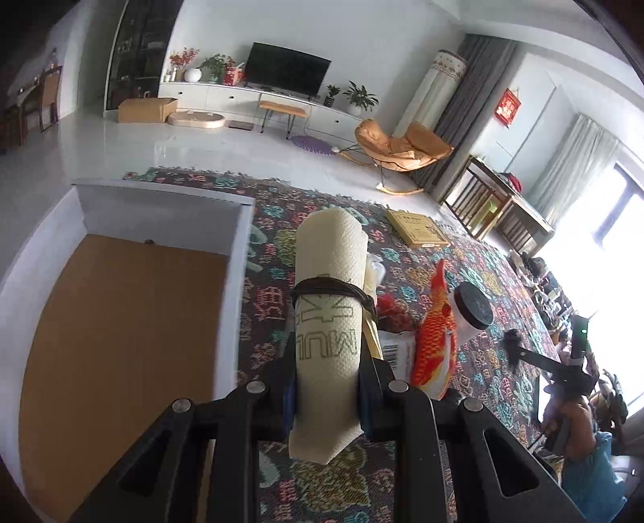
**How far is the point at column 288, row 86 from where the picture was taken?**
The camera is 2057 mm from the point at column 288, row 86.

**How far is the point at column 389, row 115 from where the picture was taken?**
The camera is 2455 mm from the point at column 389, row 115.

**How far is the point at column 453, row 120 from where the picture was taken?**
The camera is 2072 mm from the point at column 453, row 120.

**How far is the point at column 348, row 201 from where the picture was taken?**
The camera is 622 mm from the point at column 348, row 201.

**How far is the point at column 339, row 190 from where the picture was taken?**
The camera is 1793 mm from the point at column 339, row 190.

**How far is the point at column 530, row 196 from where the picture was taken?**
The camera is 2560 mm from the point at column 530, row 196.

